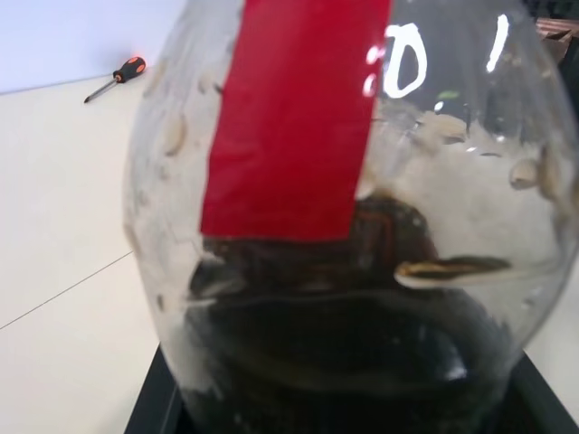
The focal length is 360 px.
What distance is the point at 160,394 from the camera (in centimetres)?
6.4

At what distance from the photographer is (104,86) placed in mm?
555

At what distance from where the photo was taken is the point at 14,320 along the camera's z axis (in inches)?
8.33

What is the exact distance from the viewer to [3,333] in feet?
0.669
